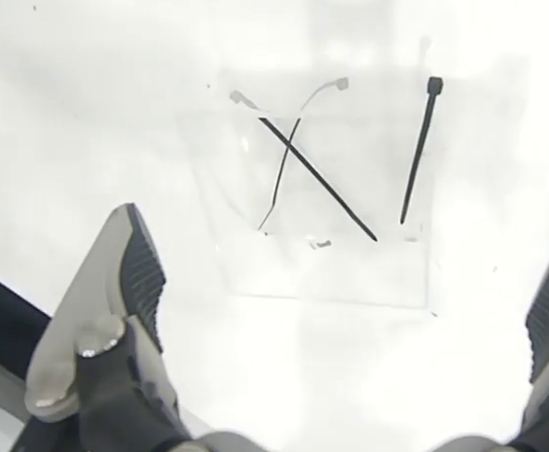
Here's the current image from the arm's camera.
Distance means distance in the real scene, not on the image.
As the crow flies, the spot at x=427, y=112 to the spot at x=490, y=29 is 39 mm.
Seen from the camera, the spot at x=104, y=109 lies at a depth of 223 mm.
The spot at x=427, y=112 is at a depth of 165 mm.
